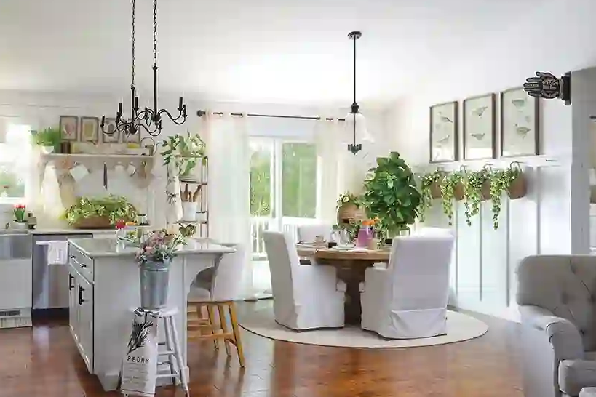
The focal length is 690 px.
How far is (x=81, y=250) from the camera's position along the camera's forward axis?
4.63 m

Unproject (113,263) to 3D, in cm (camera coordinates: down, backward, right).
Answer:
(41, -432, -116)

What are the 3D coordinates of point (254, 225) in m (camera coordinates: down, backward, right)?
(0.33, -8.42, -0.53)

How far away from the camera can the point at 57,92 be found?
292 inches

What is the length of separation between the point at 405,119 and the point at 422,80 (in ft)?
2.43

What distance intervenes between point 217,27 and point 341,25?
3.70 feet

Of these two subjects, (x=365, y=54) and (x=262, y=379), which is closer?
(x=262, y=379)

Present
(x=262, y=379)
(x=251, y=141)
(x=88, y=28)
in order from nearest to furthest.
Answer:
(x=262, y=379)
(x=88, y=28)
(x=251, y=141)

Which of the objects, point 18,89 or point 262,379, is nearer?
point 262,379

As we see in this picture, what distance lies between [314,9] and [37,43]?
253cm

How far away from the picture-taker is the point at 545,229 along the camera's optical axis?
6.52m

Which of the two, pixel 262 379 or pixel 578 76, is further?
pixel 578 76

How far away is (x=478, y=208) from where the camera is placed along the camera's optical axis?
7265mm

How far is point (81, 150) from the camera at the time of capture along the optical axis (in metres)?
7.40

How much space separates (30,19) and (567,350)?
474cm

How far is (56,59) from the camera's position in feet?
21.5

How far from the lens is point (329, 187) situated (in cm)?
850

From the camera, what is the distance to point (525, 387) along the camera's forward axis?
13.0 feet

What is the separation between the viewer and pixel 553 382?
11.7 feet

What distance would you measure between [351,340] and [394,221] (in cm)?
223

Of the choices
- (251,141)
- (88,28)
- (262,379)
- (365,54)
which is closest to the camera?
(262,379)

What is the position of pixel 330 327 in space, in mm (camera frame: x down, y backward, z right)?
(1177, -6377, 289)

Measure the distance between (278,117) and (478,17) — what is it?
9.35 feet
